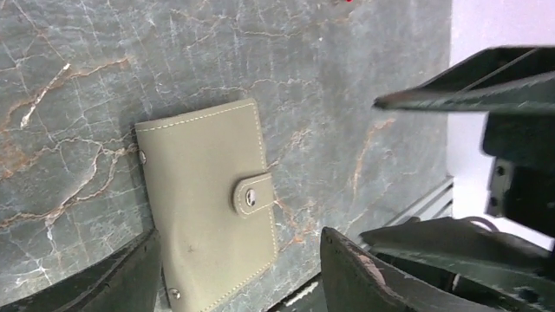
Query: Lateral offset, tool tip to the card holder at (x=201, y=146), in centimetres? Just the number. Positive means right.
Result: -1.9
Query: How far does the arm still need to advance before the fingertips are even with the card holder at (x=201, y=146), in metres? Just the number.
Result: 0.056
